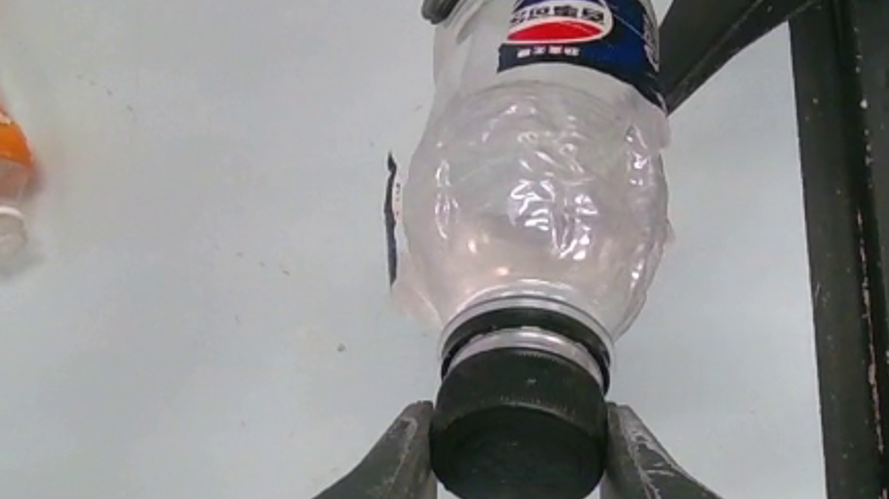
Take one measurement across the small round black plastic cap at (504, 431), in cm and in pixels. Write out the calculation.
Real size ≈ 2.8 cm
Endpoints: (432, 431), (606, 431)
Size in the image = 606 − 432 = 174 px
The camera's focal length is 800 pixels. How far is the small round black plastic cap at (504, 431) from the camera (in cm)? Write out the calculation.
Depth = focal length × real size ÷ size in the image = 800 × 2.8 ÷ 174 = 12.9 cm
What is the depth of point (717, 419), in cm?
39.9
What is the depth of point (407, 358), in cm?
42.9
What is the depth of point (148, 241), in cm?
47.0
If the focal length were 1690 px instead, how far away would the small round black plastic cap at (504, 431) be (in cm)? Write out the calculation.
Depth = focal length × real size ÷ size in the image = 1690 × 2.8 ÷ 174 = 27.2 cm
